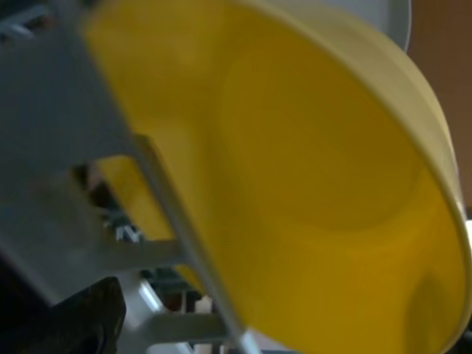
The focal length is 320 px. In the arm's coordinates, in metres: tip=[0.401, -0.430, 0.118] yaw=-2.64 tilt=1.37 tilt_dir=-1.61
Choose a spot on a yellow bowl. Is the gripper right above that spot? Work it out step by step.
Yellow bowl: at (371, 261)
Going straight down, the gripper lands at: (24, 310)
Gap right in the picture ~ 0.050 m
Gap up in the picture ~ 0.020 m
Picture right, in the arm's axes = (cos(yaw), sin(yaw)) = (cos(-2.64), sin(-2.64)) = (-0.877, -0.481)
Picture up, in the arm's axes = (-sin(yaw), cos(yaw)) = (0.481, -0.877)
Move = gap right * picture right + gap up * picture up = 0.050 * (-0.877, -0.481) + 0.020 * (0.481, -0.877) = (-0.034, -0.042) m
Goal = tip + move = (0.401, -0.430) + (-0.034, -0.042) = (0.367, -0.472) m
Length of the move = sqrt((-0.034)**2 + (-0.042)**2) = 0.054 m
Lined up (within 0.02 m)? 0.054 >= 0.02, so no
